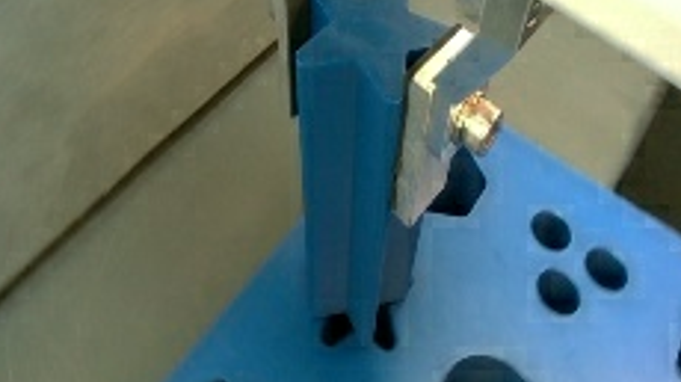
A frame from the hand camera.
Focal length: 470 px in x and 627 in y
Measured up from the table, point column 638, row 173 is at 22 millimeters.
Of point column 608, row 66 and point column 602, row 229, point column 602, row 229 is higher.
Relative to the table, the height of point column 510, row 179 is 50 millimeters.
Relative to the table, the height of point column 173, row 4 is 48 millimeters.
